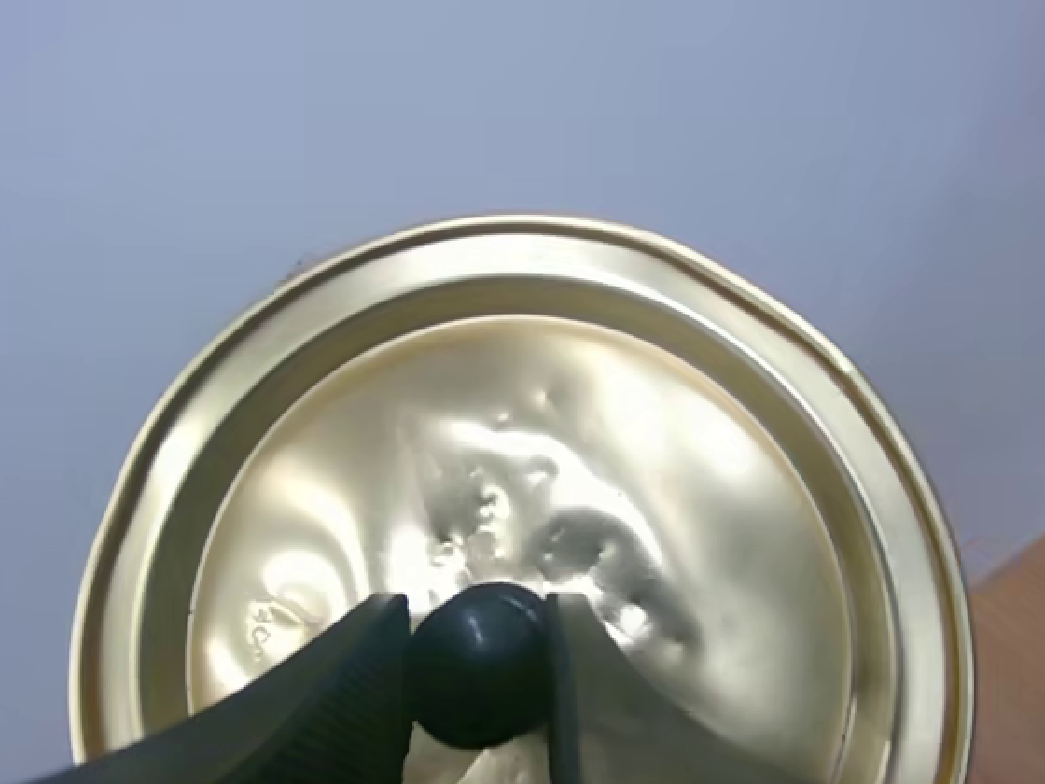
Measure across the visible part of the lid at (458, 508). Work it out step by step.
Actual span ≈ 15.8 cm
Edges: (128, 459), (962, 583)
Span in pixels = √((962 − 128)² + (583 − 459)²) = 843 px
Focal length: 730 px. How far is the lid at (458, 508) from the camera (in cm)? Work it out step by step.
Distance = focal length × actual span ÷ span in pixels = 730 × 15.8 ÷ 843 = 13.7 cm
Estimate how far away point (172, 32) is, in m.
0.201
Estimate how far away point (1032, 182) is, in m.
0.349
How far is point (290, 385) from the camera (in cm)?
14.9
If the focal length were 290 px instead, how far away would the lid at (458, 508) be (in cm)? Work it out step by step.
Distance = focal length × actual span ÷ span in pixels = 290 × 15.8 ÷ 843 = 5.4 cm
